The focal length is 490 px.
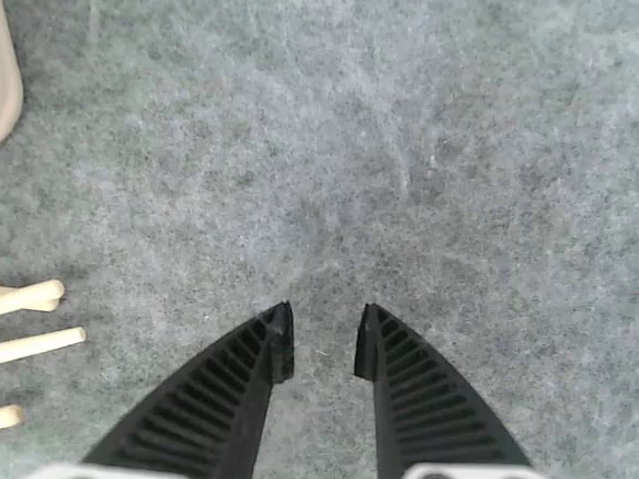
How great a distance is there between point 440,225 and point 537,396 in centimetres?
6.1

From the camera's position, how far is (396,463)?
83mm

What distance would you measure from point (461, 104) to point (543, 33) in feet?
0.110

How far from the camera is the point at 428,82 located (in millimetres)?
150

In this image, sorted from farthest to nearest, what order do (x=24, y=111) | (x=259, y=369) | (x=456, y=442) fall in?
1. (x=24, y=111)
2. (x=259, y=369)
3. (x=456, y=442)

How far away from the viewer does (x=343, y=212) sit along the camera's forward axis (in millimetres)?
150

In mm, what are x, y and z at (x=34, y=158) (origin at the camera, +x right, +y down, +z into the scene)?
(-84, -24, 148)

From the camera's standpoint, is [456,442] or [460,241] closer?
[456,442]

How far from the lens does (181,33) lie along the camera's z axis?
0.488ft

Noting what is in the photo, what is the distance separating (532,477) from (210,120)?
0.122 meters

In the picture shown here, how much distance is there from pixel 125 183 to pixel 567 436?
0.512 feet

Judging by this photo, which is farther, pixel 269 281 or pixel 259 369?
pixel 269 281

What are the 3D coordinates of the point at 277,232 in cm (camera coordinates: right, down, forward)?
(-1.3, -0.2, 15.0)

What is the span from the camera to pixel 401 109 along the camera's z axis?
0.150m

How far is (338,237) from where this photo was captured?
0.150 m

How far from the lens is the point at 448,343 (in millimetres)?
151

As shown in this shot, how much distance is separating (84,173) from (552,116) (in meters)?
0.143

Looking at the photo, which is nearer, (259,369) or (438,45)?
(259,369)

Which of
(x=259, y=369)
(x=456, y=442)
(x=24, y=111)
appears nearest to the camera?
(x=456, y=442)

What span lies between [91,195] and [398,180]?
0.092 metres

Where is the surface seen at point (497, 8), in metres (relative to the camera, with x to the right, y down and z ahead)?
(0.054, -0.071, 0.151)

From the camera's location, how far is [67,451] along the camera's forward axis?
147 mm

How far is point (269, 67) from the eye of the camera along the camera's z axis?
0.149m
